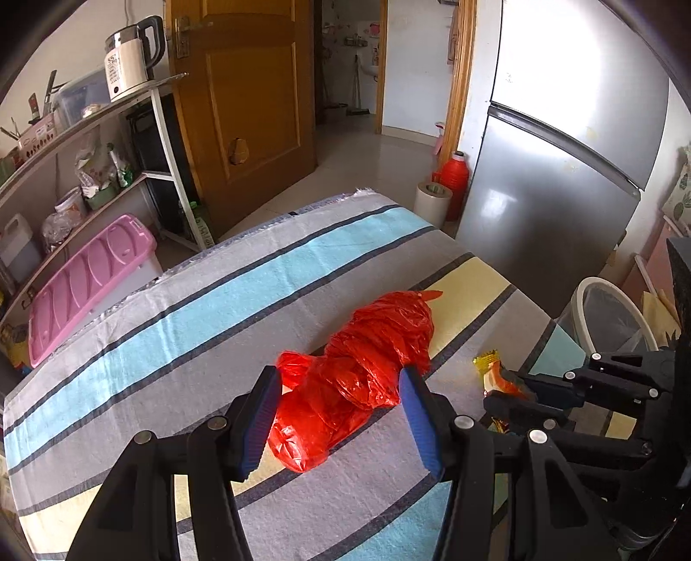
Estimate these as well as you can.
Which one is more in the foreground, the wrapper at column 492, row 367 or point column 427, row 144? If it isn't there, say "not visible".
Answer:
The wrapper at column 492, row 367 is in front.
Find the depth of the red bottle. If it isn't there, say "not visible".
Answer:
It's roughly 36.8in from the lens.
Tell me by how much the striped tablecloth at column 225, row 297 is farther from the camera than point column 344, row 489. If it isn't there, say "not visible".
Answer:
The striped tablecloth at column 225, row 297 sits 3.2in further back.
Please report the distance between the lens and the crumpled red plastic bag. If it isn't there, say "not visible".
Answer:
That's 4.5in.
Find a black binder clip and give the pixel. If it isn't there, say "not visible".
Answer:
not visible
